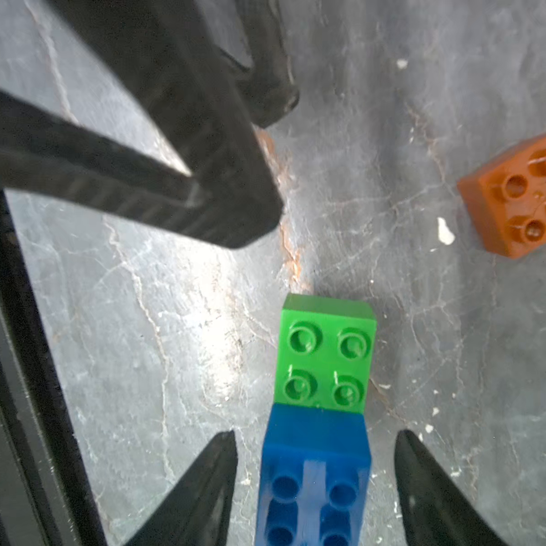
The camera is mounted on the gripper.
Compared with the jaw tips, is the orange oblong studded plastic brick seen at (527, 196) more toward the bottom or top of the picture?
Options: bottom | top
top

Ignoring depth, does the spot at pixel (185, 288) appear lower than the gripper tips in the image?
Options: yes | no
no

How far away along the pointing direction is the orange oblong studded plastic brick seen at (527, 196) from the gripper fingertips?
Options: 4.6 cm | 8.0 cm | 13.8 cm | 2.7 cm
4.6 cm

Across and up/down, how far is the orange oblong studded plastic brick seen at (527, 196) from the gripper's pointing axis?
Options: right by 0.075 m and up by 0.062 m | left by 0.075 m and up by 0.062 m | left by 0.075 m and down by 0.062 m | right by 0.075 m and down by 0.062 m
right by 0.075 m and up by 0.062 m

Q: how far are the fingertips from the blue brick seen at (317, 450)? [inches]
0.4 in

